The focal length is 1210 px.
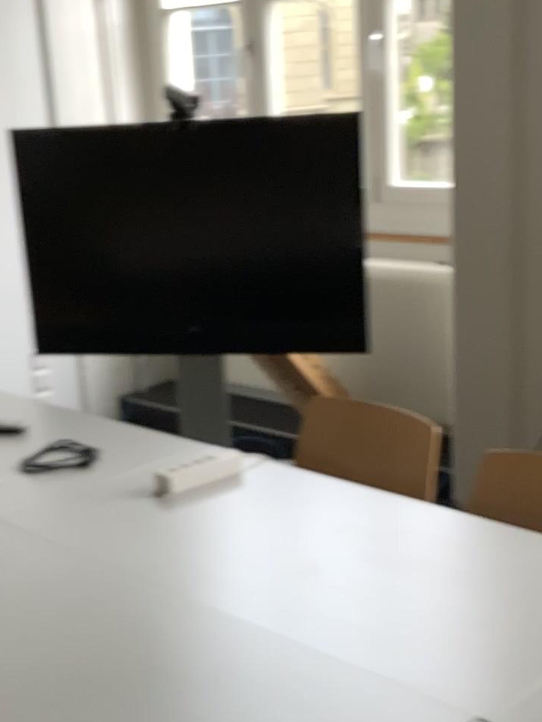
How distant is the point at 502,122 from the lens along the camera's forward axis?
12.1ft

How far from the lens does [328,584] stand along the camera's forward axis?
2063 millimetres

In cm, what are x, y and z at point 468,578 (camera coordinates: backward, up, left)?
(-206, -37, -34)

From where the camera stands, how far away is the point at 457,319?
3.93 m

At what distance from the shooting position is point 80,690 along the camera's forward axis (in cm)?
173

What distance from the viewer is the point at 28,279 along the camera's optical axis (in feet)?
14.9

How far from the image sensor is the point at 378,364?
4798 millimetres

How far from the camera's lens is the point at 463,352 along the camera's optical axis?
3928 mm

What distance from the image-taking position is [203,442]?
4.09 metres

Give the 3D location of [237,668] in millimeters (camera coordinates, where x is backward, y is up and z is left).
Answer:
(-1782, -456, 50)

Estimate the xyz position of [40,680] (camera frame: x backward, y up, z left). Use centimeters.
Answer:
(-177, -47, 34)

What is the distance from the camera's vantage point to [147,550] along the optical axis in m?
2.24
